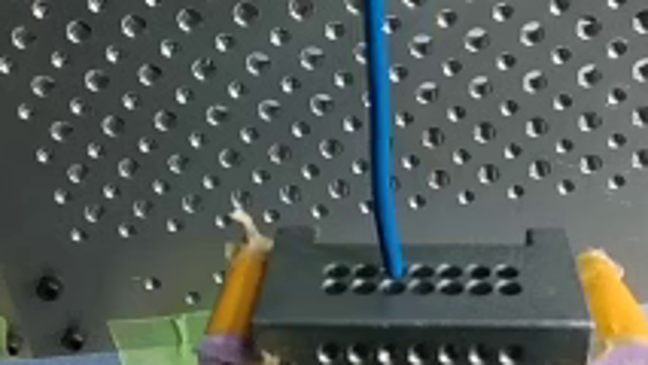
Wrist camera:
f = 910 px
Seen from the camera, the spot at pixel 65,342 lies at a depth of 42.5 centimeters.
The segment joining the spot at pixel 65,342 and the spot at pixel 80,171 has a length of 9.2 centimeters.
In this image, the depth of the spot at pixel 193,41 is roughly 33.3 centimeters.
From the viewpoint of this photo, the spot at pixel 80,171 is 37.5 centimeters away.
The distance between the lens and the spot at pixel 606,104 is 33.5 centimeters.
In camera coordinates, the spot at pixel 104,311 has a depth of 41.7 centimeters.
